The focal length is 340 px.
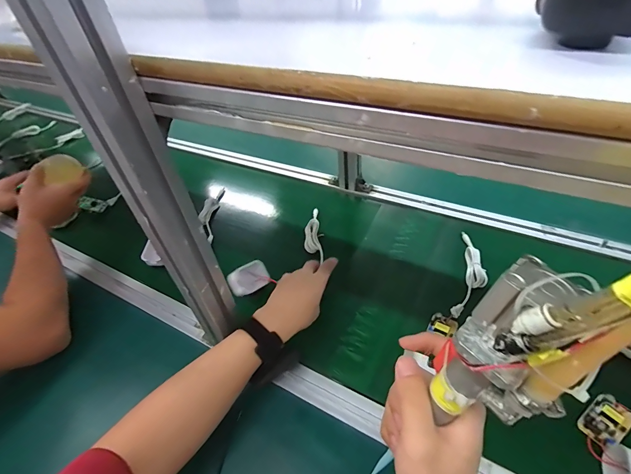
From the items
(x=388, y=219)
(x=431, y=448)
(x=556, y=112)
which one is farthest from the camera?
(x=388, y=219)

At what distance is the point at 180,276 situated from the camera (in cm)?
38.4

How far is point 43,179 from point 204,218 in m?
0.298

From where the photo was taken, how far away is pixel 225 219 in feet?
2.440

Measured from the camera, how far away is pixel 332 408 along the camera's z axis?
44.9 centimetres

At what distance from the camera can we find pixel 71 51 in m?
0.215

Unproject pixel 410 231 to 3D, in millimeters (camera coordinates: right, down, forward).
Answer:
(195, -11, 690)

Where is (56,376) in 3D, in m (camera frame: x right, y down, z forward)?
(-0.414, 0.223, 0.541)

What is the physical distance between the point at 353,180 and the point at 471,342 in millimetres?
592

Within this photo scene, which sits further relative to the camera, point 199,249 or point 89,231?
point 89,231

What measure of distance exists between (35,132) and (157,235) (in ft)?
4.452

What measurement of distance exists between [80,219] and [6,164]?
49.5 centimetres

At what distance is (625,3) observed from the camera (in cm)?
15.4

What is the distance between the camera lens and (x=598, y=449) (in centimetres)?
38.4

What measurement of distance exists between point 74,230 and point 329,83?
2.802 ft

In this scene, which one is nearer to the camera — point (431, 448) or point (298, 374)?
point (431, 448)

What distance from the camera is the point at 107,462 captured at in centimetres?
31.1

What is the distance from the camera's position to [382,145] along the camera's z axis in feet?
0.632

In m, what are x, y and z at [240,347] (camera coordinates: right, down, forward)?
(-0.091, 0.133, 0.409)

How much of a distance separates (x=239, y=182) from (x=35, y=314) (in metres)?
0.475

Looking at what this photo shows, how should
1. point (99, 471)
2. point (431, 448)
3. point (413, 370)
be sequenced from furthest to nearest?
point (99, 471) → point (413, 370) → point (431, 448)

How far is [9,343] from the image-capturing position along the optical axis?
487 mm

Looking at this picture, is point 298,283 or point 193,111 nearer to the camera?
point 193,111
